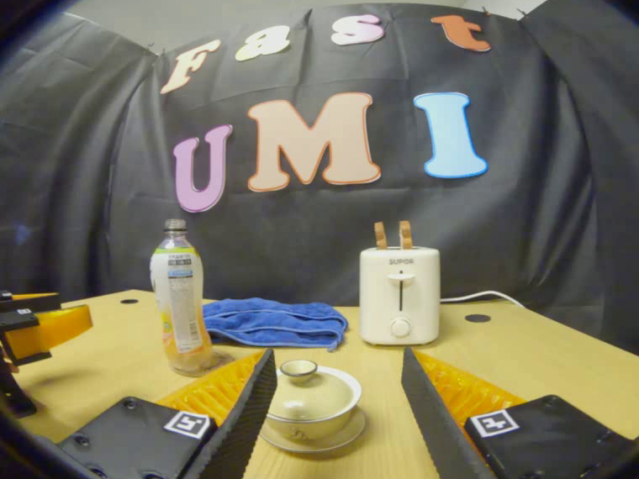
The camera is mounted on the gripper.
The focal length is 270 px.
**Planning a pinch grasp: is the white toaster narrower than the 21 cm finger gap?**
Yes

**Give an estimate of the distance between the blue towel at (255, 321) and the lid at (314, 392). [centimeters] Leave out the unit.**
32

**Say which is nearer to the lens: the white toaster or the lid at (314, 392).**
lid

